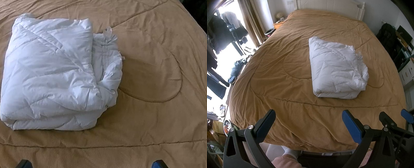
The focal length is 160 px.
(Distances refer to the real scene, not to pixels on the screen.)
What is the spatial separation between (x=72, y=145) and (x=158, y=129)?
0.26 metres

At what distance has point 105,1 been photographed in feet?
2.82

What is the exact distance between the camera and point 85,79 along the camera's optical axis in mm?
379

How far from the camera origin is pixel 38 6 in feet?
2.51

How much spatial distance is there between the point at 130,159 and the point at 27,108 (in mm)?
287

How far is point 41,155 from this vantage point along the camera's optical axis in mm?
349

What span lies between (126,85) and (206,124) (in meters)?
0.33

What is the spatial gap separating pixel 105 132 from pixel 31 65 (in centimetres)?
26.4

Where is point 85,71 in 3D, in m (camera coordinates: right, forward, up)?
(-0.045, 0.396, 0.031)

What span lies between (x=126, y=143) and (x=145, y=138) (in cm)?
5.9

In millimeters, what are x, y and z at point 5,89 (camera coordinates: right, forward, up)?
(-252, 359, -3)

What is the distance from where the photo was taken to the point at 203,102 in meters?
0.54

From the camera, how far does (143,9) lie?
0.87m

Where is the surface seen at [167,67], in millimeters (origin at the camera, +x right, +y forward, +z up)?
(253, 604, 76)

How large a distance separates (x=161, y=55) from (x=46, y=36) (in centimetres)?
44.9

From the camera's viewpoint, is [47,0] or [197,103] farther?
[47,0]

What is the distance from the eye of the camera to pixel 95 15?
2.450ft

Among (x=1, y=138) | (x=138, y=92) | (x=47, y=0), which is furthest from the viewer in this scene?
(x=47, y=0)

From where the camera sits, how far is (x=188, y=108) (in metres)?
0.51

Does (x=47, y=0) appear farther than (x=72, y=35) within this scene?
Yes

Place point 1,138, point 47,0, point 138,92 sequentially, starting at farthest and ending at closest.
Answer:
point 47,0, point 138,92, point 1,138

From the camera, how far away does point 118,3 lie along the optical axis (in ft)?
2.85

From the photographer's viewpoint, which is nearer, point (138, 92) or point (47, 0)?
point (138, 92)
